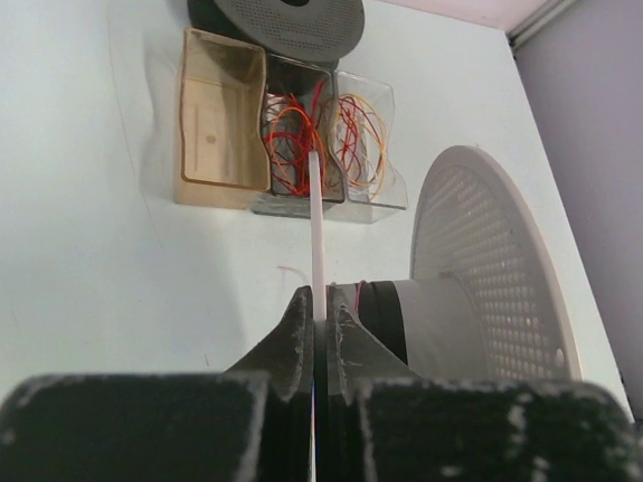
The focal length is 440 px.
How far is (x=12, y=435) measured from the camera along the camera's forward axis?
0.03 metres

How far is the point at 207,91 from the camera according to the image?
482mm

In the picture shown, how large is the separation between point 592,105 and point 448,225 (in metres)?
0.74

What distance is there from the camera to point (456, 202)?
0.18 meters

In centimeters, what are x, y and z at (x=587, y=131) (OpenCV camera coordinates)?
(47.1, -19.4, 76.3)

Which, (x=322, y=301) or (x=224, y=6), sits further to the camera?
(x=224, y=6)

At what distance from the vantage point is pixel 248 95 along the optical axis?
48.3cm

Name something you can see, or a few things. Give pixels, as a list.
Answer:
- faint pale thread [289, 268]
- thin white strip [317, 217]

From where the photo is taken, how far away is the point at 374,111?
53.6 cm

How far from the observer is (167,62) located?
1.543ft

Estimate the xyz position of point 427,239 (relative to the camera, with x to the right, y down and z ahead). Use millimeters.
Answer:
(53, 0, 216)

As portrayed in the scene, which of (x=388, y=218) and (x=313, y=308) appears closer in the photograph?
(x=313, y=308)

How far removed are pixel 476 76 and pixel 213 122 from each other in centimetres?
47.6

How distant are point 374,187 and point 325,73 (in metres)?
0.15

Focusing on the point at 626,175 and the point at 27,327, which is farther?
the point at 626,175

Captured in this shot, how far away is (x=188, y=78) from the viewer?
1.559ft

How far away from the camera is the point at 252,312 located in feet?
1.43

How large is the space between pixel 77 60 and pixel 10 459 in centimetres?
48.8
